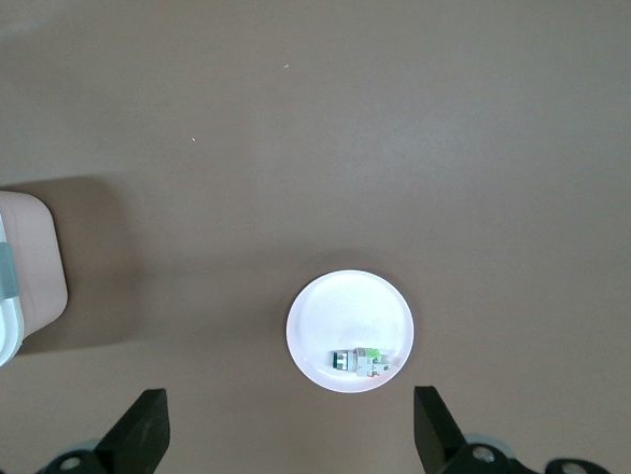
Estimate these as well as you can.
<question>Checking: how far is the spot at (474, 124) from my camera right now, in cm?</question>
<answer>57.8 centimetres.</answer>
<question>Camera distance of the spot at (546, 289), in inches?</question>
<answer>23.5 inches.</answer>
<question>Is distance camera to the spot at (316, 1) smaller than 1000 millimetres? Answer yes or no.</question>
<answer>Yes.</answer>
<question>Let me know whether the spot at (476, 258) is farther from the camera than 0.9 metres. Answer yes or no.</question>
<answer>No.</answer>
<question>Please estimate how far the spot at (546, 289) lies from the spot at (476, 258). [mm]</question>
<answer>113 millimetres.</answer>
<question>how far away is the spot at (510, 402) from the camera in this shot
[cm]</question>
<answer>61.8 centimetres.</answer>
